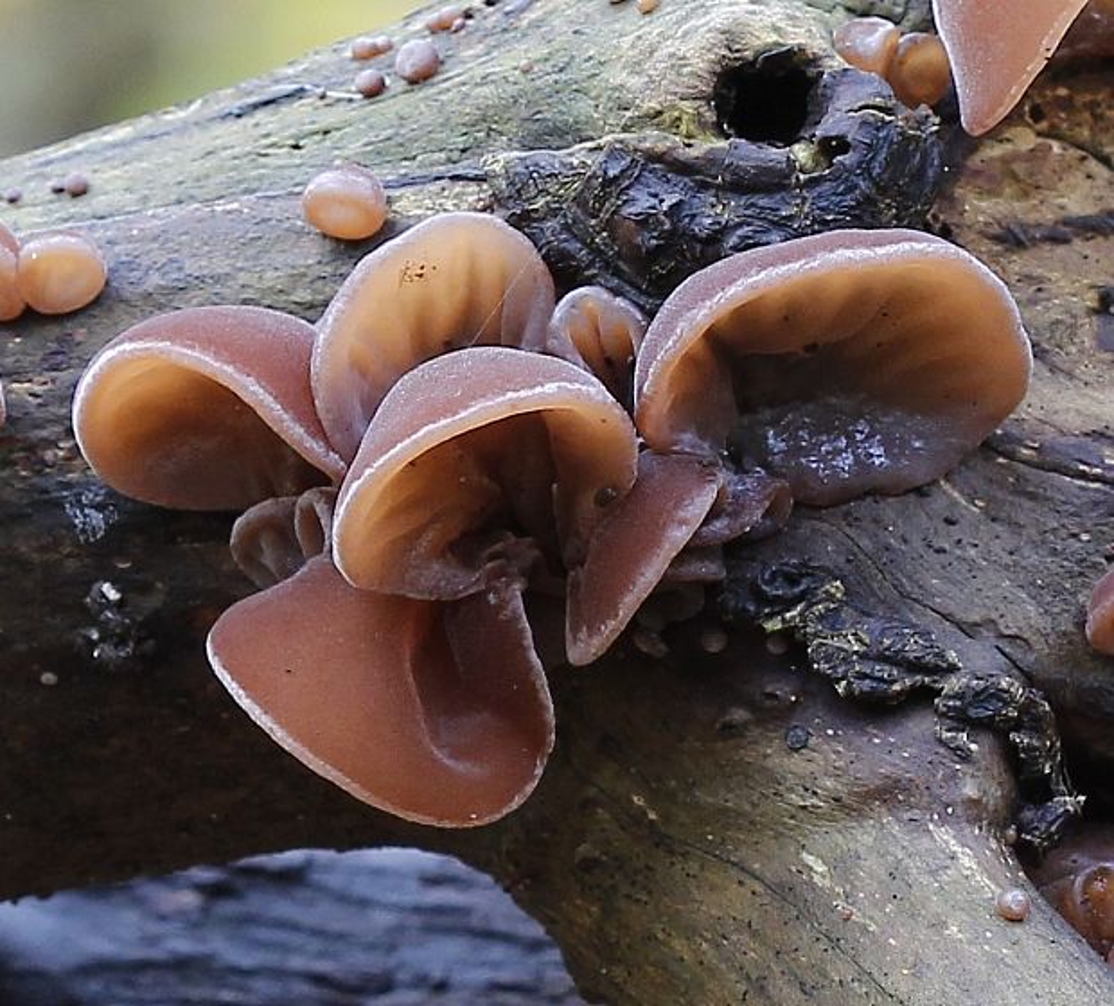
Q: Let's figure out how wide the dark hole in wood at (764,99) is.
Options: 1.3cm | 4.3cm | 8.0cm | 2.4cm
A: 1.3cm
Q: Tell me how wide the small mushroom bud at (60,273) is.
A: 1.0cm
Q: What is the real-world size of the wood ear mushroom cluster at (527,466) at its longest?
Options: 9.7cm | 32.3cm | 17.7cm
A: 9.7cm
